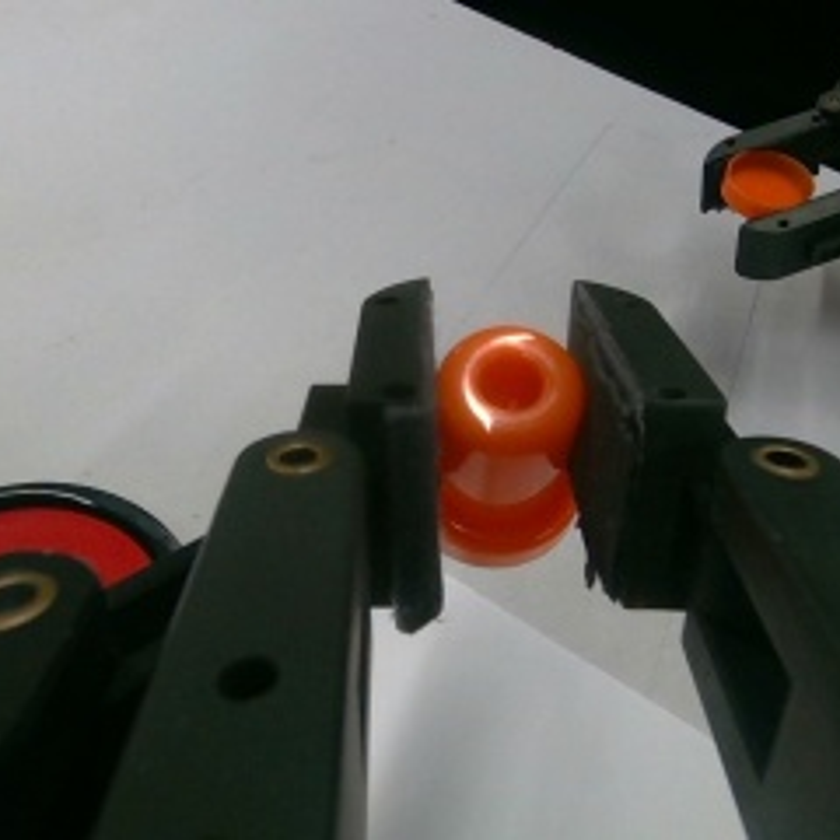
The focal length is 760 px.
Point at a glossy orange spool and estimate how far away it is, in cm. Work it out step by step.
Position in the image: (512, 397)
Edges: (511, 327), (511, 565)
Size in pixels = 565 - 327 = 238 px
True size ≈ 3.3 cm
Distance = focal length × true size / size in pixels = 760 × 3.3 / 238 = 10.5 cm
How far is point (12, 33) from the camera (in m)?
0.293
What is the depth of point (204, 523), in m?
0.183
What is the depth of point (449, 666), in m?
0.175
